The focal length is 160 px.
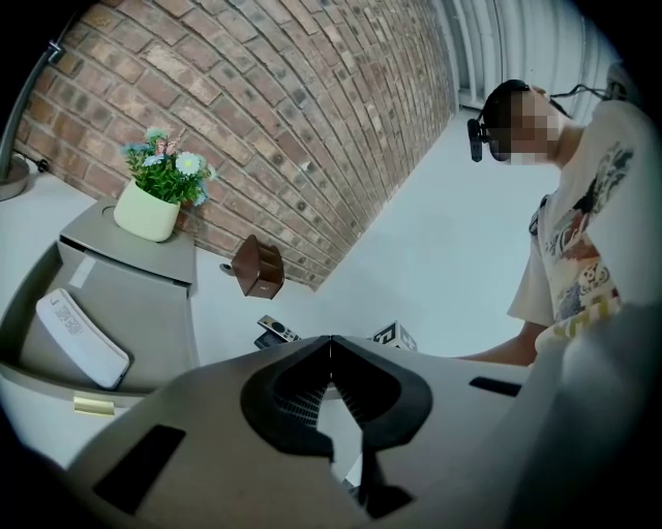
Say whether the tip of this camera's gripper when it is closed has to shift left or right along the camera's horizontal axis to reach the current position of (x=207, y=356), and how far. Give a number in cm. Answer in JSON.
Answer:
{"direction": "left", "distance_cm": 19.2}

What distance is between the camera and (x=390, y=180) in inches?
30.30

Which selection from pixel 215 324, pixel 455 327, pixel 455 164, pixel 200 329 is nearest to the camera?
pixel 200 329

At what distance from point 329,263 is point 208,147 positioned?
715 mm

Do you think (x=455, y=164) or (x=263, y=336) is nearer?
(x=263, y=336)

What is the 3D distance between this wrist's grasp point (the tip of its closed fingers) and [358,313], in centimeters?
71.3

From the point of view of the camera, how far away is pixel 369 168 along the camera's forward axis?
0.636 metres

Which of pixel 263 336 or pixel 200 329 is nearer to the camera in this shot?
pixel 200 329

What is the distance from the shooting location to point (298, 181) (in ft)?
1.572

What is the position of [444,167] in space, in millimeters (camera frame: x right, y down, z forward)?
(719, -592, 763)

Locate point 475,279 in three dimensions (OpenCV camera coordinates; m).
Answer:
(0.662, 0.080, 0.558)

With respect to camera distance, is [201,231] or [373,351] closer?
[373,351]

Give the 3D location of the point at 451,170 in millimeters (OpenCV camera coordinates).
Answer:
(748, -560, 735)

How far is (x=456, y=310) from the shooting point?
56.5cm

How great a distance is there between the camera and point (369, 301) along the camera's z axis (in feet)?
2.524

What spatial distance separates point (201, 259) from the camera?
1.160 ft

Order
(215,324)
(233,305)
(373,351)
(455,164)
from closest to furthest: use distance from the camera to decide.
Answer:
(373,351)
(215,324)
(233,305)
(455,164)

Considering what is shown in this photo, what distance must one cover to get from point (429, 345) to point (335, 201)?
0.754m

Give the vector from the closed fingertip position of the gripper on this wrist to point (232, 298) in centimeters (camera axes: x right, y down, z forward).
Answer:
(-24.3, 3.4, 22.9)

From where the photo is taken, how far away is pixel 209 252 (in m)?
0.411

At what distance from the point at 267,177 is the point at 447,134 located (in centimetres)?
132.5

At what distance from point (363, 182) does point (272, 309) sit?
643 mm

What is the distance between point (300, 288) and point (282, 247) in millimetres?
233

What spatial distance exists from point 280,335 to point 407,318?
0.586 m

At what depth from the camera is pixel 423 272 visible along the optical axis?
0.687 metres

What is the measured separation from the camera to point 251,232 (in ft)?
1.574

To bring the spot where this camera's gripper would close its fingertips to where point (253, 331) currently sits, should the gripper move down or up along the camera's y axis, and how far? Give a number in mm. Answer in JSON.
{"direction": "down", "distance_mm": 97}
